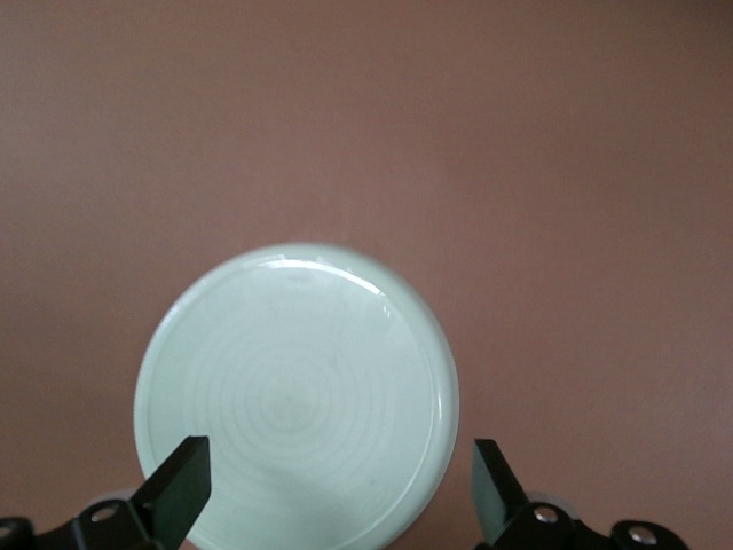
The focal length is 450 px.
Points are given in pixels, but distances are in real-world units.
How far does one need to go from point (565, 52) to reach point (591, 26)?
0.085 feet

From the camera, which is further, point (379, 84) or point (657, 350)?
point (379, 84)

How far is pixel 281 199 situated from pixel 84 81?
0.16 m

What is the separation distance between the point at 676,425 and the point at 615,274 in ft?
0.29

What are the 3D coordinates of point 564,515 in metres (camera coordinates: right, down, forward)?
(0.045, 0.055, 0.103)

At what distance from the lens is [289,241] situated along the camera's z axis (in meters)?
0.27

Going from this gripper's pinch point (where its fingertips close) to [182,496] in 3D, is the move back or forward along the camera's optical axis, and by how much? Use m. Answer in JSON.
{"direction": "back", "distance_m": 0.035}

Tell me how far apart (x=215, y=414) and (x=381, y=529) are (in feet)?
0.35

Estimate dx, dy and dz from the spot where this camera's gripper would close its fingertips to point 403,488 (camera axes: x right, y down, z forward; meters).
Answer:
(0.028, 0.046, 0.065)

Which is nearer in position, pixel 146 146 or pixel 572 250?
pixel 572 250

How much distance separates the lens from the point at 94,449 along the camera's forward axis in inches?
10.04

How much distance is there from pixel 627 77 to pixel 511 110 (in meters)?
0.08

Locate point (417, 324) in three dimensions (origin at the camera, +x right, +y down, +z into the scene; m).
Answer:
(0.026, 0.025, 0.249)

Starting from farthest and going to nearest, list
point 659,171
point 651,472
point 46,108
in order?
1. point 46,108
2. point 659,171
3. point 651,472

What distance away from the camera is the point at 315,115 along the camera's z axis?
0.29 m

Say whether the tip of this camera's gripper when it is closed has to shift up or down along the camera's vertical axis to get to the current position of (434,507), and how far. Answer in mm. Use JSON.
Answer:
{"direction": "down", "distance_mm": 62}

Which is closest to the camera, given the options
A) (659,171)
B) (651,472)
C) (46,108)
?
(651,472)

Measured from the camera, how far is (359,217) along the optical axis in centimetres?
27.3

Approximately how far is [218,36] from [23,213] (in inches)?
6.80

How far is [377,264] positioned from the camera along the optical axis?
0.25 m

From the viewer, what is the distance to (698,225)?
0.26 m

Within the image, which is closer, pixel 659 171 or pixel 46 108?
pixel 659 171

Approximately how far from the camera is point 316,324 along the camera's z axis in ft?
0.81

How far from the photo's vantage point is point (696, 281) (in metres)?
0.26

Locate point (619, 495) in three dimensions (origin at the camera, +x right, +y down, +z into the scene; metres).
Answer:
(0.135, 0.117, 0.238)

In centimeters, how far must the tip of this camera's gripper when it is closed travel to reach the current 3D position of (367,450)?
7.6

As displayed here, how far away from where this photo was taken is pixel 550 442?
245 mm
